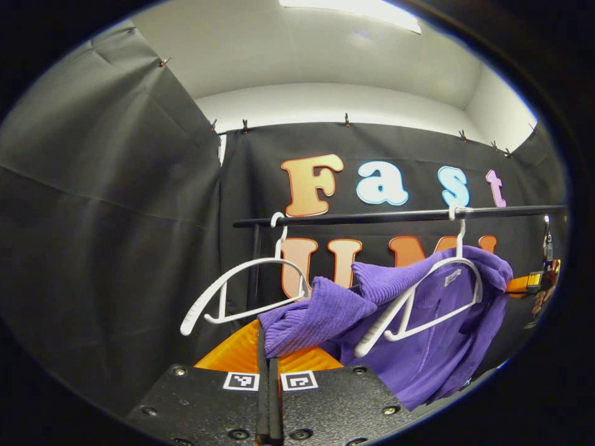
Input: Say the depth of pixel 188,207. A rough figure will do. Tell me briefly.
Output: The z-distance from the camera to pixel 188,207 is 64 centimeters.
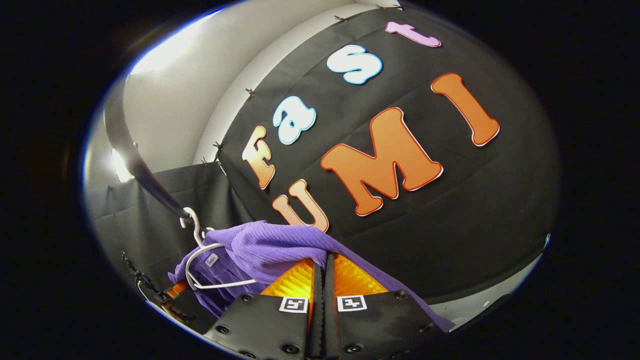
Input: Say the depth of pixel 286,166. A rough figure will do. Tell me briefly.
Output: The z-distance from the camera to pixel 286,166 is 75 centimeters.
